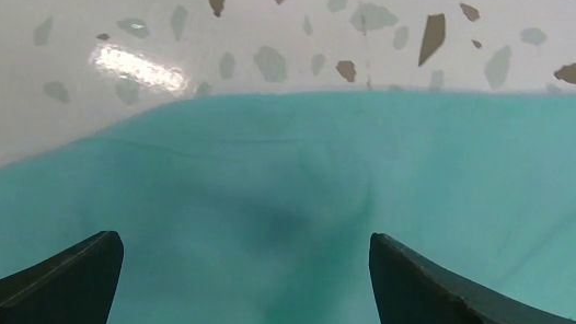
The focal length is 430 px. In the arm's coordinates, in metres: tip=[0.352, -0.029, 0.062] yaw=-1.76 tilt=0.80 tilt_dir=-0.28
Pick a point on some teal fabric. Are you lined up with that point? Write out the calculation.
Teal fabric: pixel (244, 203)
Going straight down, the gripper lands at: (237, 220)
Error right in the image: about 0.003 m
Error up in the image: about 0.009 m
Image right, in the arm's axes = (cos(yaw), sin(yaw)) = (cos(-1.76), sin(-1.76)) = (-0.188, -0.982)
Image up, in the arm's axes = (-sin(yaw), cos(yaw)) = (0.982, -0.188)
Move = error right * image right + error up * image up = 0.003 * (-0.188, -0.982) + 0.009 * (0.982, -0.188) = (0.008, -0.005) m
Target = tip + move = (0.352, -0.029) + (0.008, -0.005) = (0.360, -0.034) m
Length of the move = sqrt(0.008^2 + (-0.005)^2) = 0.009 m
Lined up (within 0.02 m)? 0.009 < 0.02, so yes
